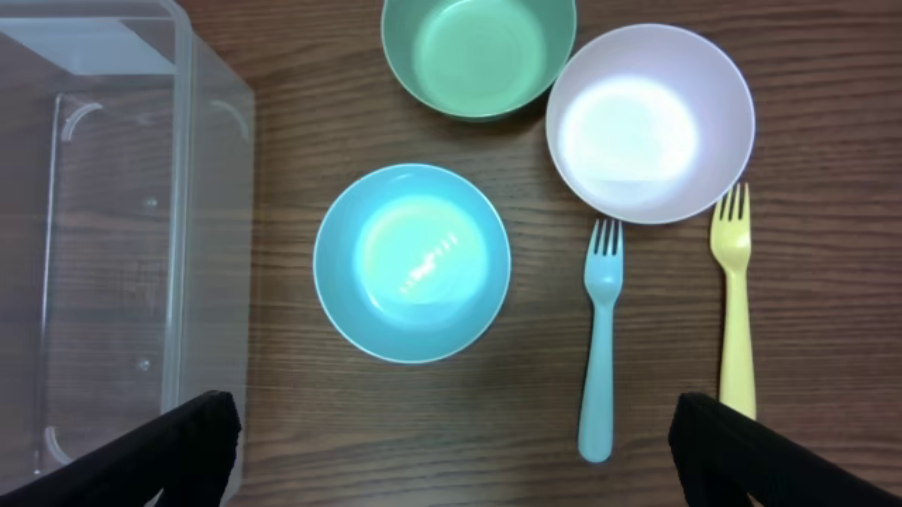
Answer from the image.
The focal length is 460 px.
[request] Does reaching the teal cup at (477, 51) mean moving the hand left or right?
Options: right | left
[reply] right
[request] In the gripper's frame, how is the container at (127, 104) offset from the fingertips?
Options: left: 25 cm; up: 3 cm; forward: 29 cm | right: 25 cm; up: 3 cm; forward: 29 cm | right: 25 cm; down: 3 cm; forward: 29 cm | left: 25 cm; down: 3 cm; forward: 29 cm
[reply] left: 25 cm; up: 3 cm; forward: 29 cm
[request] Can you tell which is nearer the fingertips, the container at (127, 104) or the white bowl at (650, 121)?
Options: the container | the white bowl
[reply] the white bowl
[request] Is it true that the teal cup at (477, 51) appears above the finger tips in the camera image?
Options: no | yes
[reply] yes
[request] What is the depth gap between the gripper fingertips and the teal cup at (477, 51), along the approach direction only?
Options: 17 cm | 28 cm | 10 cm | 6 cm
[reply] 28 cm
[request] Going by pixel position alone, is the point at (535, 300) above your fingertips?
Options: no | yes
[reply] yes
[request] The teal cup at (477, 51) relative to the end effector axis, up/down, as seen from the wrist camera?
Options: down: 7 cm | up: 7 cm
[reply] up: 7 cm
